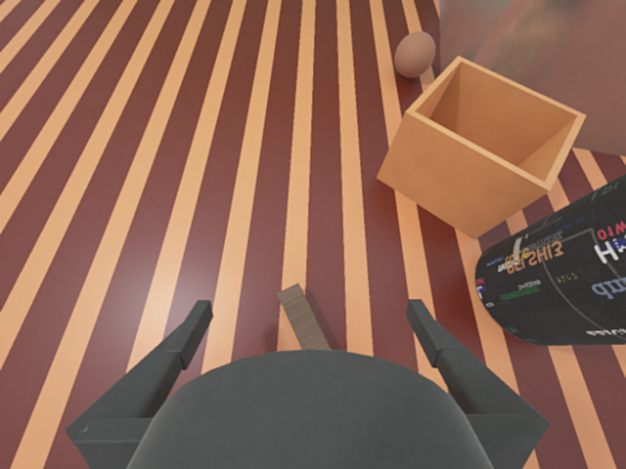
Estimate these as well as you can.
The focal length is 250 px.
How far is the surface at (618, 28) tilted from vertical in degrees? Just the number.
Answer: 0
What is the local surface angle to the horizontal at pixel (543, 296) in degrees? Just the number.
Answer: 90
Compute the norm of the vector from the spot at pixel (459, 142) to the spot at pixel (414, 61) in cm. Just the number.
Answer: 15.6
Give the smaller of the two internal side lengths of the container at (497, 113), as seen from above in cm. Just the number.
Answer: 7.0
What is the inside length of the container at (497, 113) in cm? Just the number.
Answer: 8.4
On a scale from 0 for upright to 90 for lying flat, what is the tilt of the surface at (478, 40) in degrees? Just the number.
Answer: 0
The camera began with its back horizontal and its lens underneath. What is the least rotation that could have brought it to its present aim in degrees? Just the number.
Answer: 25
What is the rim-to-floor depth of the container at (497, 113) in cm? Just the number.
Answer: 6.4
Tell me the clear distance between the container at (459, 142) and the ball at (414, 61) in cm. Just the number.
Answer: 6.3
